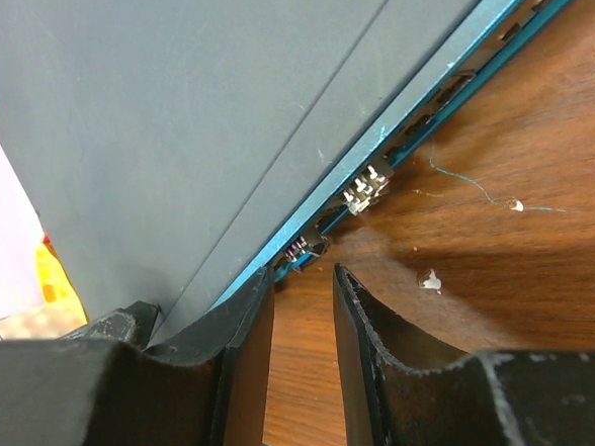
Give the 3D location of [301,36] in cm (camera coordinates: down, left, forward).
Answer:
(-4.8, -0.1, 10.3)

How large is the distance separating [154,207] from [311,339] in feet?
0.337

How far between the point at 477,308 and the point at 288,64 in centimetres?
10.2

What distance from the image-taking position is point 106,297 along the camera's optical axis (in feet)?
0.939

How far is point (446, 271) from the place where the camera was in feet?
0.462

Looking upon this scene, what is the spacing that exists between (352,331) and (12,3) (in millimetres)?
285

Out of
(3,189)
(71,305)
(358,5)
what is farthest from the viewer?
(3,189)

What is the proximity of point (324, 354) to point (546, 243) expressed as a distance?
0.405 ft

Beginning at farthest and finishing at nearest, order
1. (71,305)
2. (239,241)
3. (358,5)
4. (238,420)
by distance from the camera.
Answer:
1. (71,305)
2. (239,241)
3. (358,5)
4. (238,420)

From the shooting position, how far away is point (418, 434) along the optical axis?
4.8 cm

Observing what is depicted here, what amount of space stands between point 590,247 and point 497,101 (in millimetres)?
49

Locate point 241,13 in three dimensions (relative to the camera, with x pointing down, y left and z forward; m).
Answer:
(-0.061, 0.016, 0.116)

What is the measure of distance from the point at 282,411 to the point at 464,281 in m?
0.162

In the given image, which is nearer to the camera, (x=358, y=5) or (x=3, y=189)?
(x=358, y=5)

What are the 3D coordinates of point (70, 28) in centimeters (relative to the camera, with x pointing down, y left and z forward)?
(-9.6, 11.3, 19.9)

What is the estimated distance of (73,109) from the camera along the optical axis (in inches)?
9.00

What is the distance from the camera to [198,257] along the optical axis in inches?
6.85

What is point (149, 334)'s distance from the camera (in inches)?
8.56

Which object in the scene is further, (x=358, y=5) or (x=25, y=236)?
(x=25, y=236)

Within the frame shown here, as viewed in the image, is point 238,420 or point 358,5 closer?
point 238,420

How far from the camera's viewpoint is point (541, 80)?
0.343ft

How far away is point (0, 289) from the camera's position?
552 millimetres

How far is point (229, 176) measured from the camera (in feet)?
0.467
